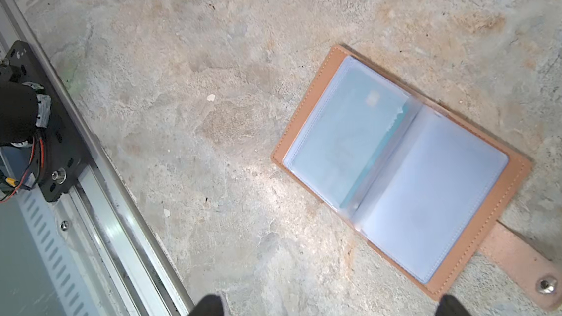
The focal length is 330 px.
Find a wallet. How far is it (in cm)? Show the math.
Pixel: (420, 180)
Opposite edges: (392, 264), (477, 126)
Size in the image = sqrt((477 - 392)^2 + (264 - 126)^2) = 162 px
Actual size: about 10.5 cm
Distance from the camera = focal length * actual size / size in the image = 330 * 10.5 / 162 = 21.4 cm
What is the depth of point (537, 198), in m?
0.213
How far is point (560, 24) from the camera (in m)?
0.218
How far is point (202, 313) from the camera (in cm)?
8.2
